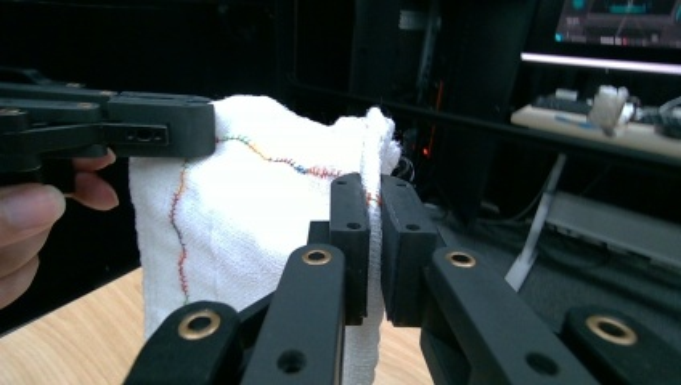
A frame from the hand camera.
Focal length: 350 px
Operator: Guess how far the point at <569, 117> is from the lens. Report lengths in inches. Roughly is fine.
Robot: 42
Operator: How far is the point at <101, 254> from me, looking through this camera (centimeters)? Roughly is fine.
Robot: 103
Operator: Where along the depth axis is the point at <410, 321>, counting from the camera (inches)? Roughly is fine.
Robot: 3
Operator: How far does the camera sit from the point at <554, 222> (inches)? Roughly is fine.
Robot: 59
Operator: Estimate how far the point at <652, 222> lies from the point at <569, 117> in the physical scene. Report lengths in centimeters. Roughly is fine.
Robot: 61
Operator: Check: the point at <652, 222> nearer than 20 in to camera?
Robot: No
